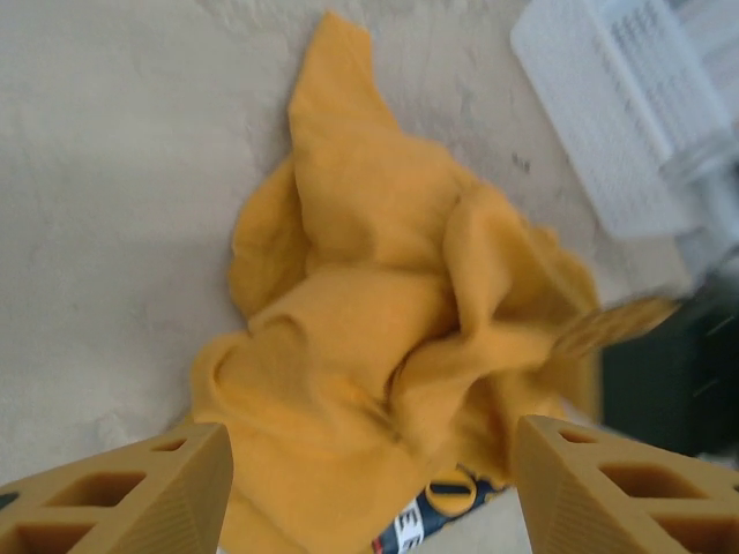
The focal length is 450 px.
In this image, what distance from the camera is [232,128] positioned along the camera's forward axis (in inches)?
11.52

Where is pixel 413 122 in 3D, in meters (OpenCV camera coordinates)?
(0.043, -0.133, 0.397)

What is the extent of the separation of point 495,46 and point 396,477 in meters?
0.490

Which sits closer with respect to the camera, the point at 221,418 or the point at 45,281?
the point at 221,418

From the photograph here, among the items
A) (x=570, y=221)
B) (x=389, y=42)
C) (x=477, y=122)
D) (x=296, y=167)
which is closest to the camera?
(x=296, y=167)

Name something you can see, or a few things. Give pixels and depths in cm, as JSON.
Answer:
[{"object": "t-shirt", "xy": [370, 300], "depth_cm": 19.7}, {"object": "basket", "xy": [612, 104], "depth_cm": 45.1}]

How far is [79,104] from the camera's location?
0.244 m

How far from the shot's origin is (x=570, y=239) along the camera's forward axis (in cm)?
47.9

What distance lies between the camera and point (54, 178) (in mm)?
226

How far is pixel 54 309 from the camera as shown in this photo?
0.682 feet

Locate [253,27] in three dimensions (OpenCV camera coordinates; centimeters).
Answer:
(-8.2, -18.2, 33.0)

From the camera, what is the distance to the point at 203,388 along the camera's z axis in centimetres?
18.2

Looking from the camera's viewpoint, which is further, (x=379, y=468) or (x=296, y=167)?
(x=296, y=167)

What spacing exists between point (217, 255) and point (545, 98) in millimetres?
441

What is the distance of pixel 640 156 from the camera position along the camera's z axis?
447 millimetres

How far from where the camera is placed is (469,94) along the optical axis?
0.459 metres

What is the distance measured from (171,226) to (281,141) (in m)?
0.102

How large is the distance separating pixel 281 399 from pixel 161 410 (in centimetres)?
7.5
